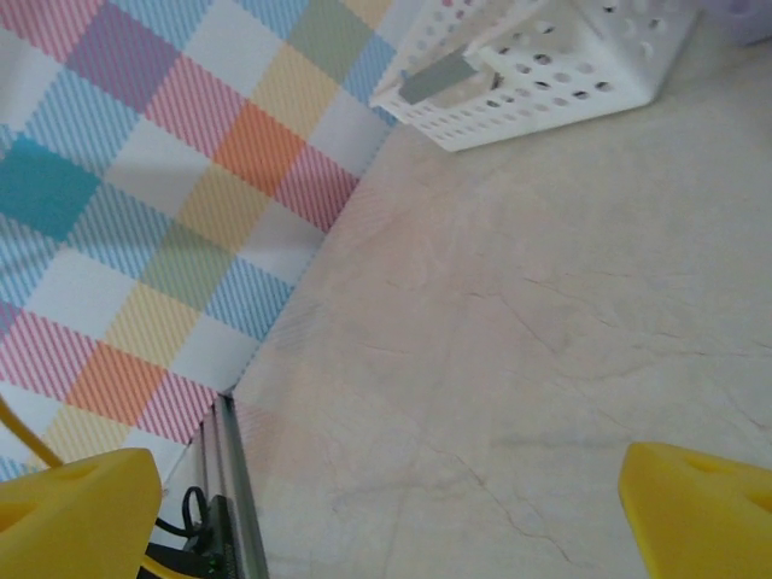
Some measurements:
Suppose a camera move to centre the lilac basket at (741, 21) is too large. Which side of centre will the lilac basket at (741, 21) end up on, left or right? left
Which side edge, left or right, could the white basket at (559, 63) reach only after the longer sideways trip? left
